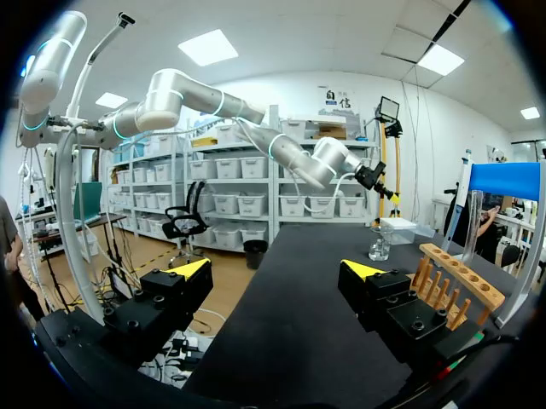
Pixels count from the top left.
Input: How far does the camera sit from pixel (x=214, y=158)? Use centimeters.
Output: 251.2cm.
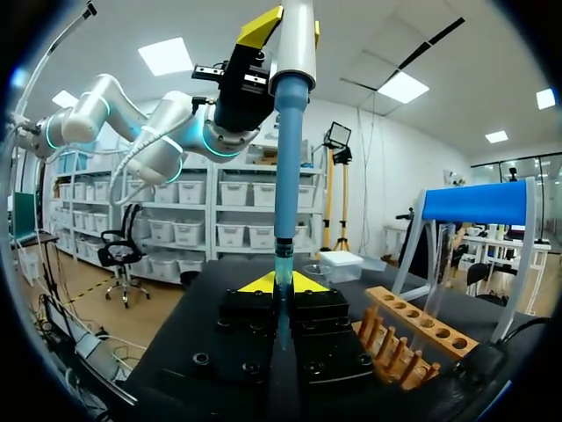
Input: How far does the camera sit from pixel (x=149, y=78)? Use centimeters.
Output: 160.2cm.
